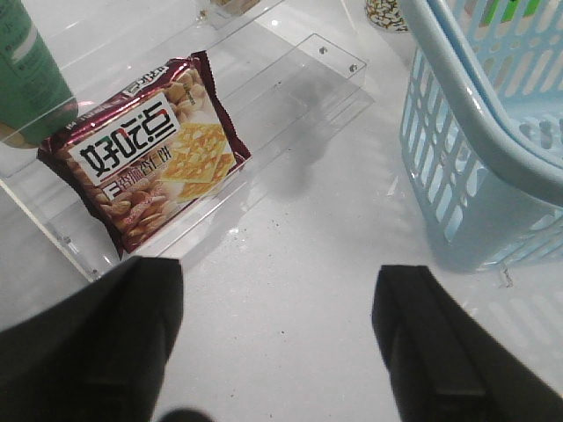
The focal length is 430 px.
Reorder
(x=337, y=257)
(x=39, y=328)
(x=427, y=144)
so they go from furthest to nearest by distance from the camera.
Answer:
(x=337, y=257), (x=427, y=144), (x=39, y=328)

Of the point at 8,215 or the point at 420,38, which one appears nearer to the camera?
the point at 420,38

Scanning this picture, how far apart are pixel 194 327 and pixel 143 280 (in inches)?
10.59

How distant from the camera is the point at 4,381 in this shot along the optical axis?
0.062 meters

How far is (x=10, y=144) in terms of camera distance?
320 mm

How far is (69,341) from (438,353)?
0.065 m

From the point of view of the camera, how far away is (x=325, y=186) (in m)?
0.424

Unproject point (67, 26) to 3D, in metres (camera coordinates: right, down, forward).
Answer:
(-0.277, -0.212, 0.561)

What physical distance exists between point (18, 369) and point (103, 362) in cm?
1.5

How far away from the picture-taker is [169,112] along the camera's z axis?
1.103 feet

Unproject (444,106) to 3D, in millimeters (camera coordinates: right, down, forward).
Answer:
(117, -61, 311)

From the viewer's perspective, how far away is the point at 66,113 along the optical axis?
31.7cm

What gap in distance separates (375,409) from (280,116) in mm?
296

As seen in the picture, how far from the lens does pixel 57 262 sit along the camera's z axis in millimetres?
388

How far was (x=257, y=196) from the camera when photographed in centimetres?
41.9

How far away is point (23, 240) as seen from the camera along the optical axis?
1.316 feet

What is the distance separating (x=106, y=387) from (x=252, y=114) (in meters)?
0.420

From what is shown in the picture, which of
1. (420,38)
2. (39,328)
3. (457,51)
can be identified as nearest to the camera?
(39,328)

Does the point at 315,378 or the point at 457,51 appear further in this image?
the point at 315,378

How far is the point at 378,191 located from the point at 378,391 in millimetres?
179

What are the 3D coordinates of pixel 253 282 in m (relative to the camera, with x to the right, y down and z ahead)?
(-0.024, 0.079, 0.372)

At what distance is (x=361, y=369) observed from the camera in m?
0.334

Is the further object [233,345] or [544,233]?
[233,345]
